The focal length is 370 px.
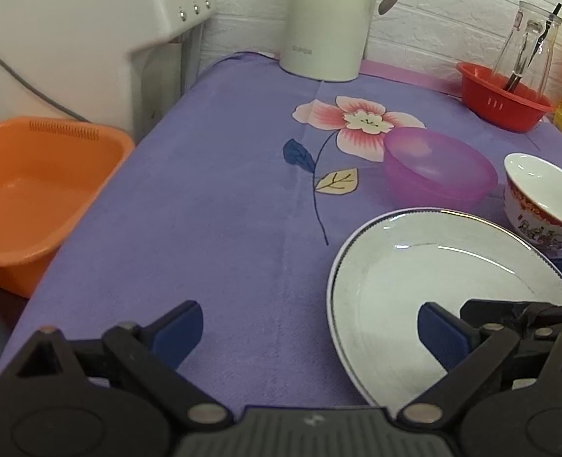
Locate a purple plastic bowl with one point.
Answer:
(439, 175)

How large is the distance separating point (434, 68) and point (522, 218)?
46.4cm

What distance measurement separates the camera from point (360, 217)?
269 mm

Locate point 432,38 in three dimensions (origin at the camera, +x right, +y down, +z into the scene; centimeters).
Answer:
(26.6, -34.4, 55.9)

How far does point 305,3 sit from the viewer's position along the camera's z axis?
1.473 feet

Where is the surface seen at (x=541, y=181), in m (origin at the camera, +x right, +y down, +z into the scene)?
(0.247, -0.043, 0.286)

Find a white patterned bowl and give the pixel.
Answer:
(552,205)

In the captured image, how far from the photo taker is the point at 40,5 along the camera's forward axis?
1.187 ft

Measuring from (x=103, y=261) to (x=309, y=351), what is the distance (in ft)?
0.439

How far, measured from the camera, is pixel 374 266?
21.1 centimetres

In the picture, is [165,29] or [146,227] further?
[165,29]

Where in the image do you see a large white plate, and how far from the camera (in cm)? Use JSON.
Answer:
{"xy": [444, 284], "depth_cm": 20.7}

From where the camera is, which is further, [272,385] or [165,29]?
[165,29]

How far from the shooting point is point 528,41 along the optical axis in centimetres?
41.0

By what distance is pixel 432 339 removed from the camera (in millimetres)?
122

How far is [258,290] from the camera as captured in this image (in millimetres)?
208

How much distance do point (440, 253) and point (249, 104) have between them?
277mm

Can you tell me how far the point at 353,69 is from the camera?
519 mm

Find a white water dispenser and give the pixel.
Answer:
(74, 3)

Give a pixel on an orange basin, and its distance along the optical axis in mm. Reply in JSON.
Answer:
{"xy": [10, 195], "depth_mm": 487}

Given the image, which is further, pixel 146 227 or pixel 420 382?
pixel 146 227

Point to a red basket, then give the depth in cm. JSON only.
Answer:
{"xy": [503, 101], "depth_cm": 44.5}

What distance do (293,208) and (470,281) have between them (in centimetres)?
13.5
